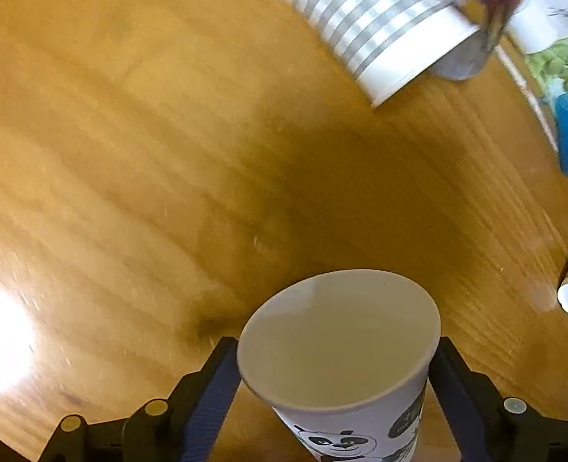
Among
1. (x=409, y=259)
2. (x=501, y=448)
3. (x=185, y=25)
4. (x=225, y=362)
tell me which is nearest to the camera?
(x=501, y=448)

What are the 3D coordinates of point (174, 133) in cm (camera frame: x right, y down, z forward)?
(-5.0, -4.4, 13.4)

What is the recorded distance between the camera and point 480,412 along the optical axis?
61 mm

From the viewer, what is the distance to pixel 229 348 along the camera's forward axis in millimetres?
108

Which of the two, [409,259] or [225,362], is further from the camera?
[409,259]

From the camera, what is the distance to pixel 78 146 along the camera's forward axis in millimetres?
118

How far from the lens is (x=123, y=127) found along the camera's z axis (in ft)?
0.413

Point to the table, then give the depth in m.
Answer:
[123, 145], 0.126 m

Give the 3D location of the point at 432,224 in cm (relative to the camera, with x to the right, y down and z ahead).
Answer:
(9.2, -0.5, 18.5)

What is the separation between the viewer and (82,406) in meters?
0.112

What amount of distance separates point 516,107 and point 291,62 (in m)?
0.236

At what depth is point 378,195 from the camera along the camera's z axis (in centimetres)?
17.1

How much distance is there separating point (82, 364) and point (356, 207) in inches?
6.14

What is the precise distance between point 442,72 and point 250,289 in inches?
7.30

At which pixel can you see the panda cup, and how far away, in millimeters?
(346, 374), 87 millimeters

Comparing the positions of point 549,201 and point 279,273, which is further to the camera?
point 549,201

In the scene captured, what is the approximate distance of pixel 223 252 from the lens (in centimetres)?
14.1

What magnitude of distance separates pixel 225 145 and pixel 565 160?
1.229 feet

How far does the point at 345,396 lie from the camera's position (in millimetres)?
81
